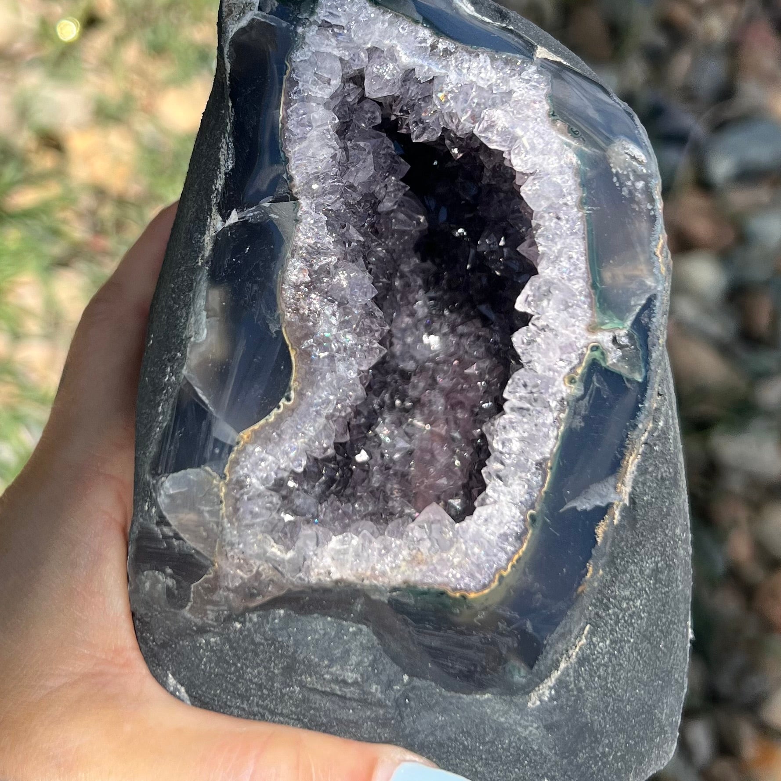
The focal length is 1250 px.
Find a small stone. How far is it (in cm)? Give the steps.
Pixel: (703, 371)
Opposite edges: (668, 330), (729, 402)
Span in the image = √((729 − 668)² + (402 − 330)²) = 94 px
Actual span ≈ 4.2 cm
Depth = focal length × actual span / span in the image = 1250 × 4.2 / 94 = 55.9 cm
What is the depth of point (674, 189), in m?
0.58
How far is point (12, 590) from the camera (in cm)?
41.4
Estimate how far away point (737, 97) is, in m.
0.58
